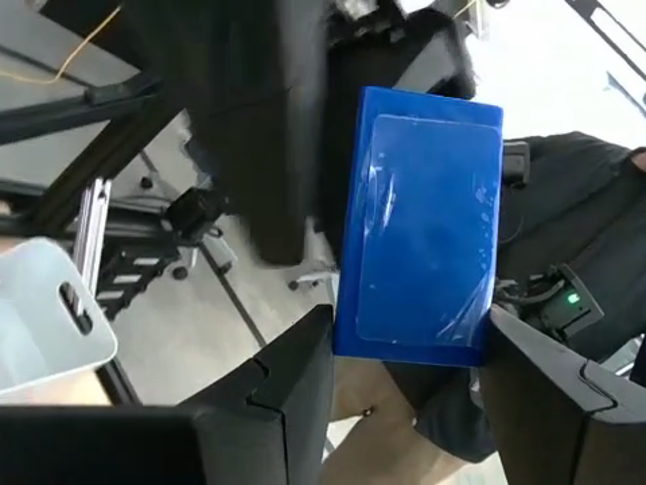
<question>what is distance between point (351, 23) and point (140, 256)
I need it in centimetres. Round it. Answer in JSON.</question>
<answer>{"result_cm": 61}</answer>
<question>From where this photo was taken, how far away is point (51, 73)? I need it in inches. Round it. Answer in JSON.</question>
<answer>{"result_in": 97}</answer>
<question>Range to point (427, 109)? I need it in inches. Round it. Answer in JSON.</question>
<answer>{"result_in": 4}</answer>
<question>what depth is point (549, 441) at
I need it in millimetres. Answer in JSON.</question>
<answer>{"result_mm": 64}</answer>
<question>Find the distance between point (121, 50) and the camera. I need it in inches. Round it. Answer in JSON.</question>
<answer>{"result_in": 121}</answer>
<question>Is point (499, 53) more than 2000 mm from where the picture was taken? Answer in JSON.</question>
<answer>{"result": true}</answer>
